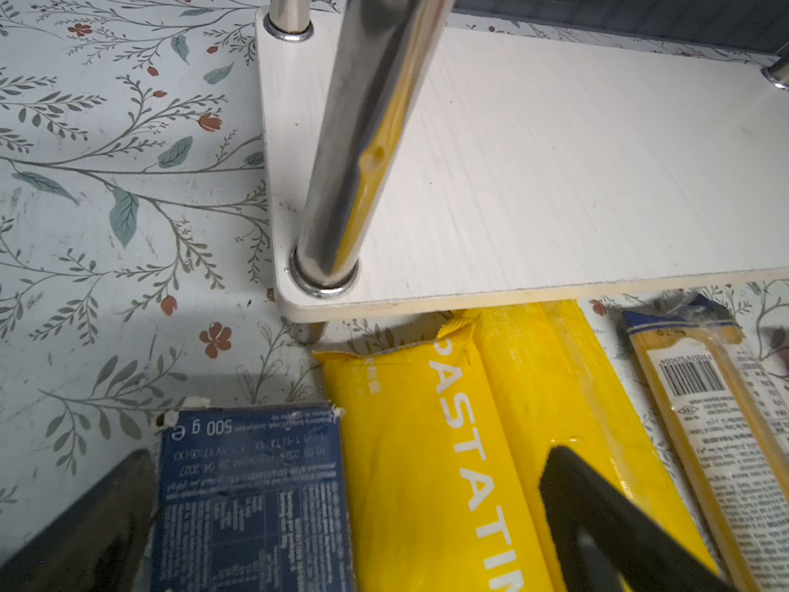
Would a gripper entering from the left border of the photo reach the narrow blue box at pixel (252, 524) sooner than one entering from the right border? yes
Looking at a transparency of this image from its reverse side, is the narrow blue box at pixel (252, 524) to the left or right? right
